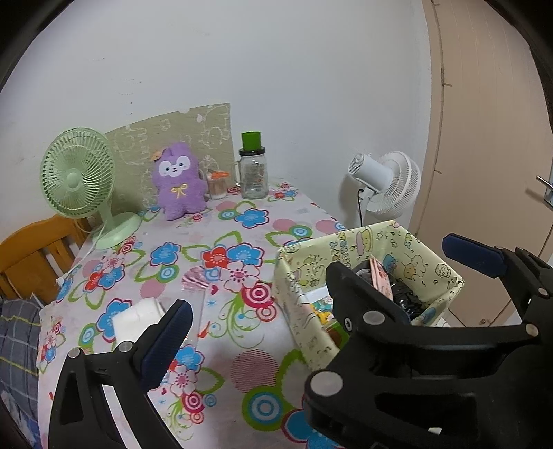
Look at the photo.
Q: I want to know how far the white fan at pixel (x=391, y=187) is from the camera. I need it in centimetres.
A: 69.2
Q: the yellow cartoon-print box at pixel (x=429, y=263) vs the surface at (x=187, y=287), which is further away
A: surface at (x=187, y=287)
Q: What's the distance between the surface at (x=238, y=115) and the white folded cloth at pixel (x=138, y=318) (centimetres)?
A: 61.2
